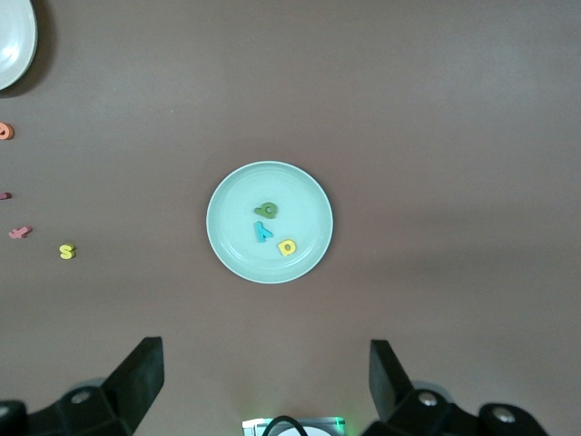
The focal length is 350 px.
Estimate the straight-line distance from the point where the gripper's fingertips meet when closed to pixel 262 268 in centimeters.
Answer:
42.5

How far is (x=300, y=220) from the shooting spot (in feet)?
1.88

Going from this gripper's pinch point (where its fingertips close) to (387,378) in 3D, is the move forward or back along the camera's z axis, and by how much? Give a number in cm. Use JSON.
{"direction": "back", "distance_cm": 4.5}

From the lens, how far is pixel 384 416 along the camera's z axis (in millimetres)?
121

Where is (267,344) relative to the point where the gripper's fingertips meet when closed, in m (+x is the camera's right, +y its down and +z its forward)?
(-0.035, 0.165, 0.467)

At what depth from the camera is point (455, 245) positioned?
22.98 inches

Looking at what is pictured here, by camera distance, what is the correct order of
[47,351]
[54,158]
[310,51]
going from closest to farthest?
[310,51], [54,158], [47,351]

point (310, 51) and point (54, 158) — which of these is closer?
point (310, 51)

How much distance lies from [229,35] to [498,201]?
493 millimetres

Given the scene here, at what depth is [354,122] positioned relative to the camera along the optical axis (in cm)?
53.9

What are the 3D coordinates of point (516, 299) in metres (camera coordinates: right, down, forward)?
(0.389, 0.139, 0.604)

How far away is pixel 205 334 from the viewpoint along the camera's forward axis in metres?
0.63

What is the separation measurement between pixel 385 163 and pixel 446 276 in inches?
8.74

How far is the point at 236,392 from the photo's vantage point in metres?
0.66

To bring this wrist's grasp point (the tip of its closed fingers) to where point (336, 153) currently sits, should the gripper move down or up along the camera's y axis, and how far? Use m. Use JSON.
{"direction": "up", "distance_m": 0.164}

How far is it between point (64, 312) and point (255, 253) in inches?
14.24

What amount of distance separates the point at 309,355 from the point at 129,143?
47.3cm

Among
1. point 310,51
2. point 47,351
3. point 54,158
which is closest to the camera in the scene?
point 310,51

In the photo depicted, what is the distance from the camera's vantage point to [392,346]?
629 millimetres

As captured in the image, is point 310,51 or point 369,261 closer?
point 310,51

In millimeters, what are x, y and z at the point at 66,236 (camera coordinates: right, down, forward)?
(-381, 29, 587)

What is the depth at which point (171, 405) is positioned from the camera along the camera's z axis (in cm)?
66.3

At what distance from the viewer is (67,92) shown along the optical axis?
0.53 metres

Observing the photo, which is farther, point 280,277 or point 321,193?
point 280,277

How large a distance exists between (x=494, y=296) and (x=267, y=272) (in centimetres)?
39.4

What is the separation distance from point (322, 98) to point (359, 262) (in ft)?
0.89

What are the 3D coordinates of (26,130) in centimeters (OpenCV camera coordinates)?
(-41.8, -14.0, 54.6)
